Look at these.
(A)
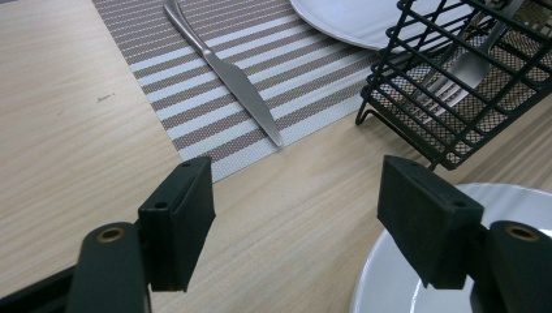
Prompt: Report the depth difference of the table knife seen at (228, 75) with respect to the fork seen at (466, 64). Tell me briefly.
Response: The table knife seen at (228, 75) is 0.059 metres farther back.

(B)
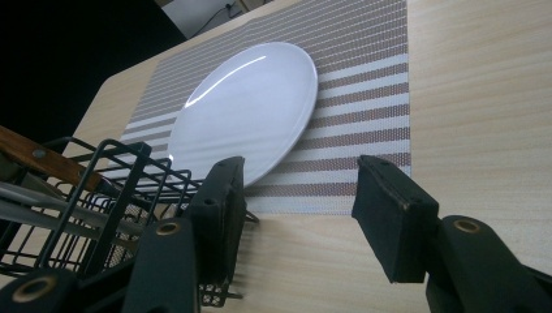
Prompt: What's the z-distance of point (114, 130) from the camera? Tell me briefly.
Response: The depth is 0.509 metres.

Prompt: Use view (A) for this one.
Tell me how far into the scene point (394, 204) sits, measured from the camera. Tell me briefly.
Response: 0.093 metres from the camera.

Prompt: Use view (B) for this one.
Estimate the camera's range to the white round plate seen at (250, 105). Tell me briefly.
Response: 0.327 metres from the camera.

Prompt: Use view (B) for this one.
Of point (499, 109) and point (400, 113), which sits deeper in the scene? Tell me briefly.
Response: I think point (400, 113).

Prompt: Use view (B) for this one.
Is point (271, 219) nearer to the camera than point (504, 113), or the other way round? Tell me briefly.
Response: It looks like point (504, 113) is nearer.

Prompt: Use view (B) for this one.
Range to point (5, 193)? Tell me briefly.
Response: Maybe 0.163 metres.

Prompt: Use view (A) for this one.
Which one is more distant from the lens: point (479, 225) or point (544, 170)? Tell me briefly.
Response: Point (544, 170) is more distant.

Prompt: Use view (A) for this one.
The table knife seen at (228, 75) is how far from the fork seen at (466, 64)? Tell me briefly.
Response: About 0.178 metres, straight-line.

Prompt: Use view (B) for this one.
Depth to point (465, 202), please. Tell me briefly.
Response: It's about 0.177 metres away.

